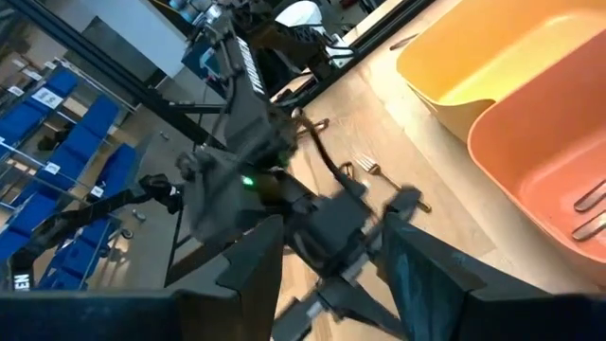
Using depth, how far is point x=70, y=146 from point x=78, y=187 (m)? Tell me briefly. Approximately 0.48m.
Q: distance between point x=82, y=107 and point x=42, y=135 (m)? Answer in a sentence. That's roughly 0.56m.
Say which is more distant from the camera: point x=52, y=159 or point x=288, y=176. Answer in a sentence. Point x=52, y=159 is further.
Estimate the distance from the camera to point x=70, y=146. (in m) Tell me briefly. About 3.45m.
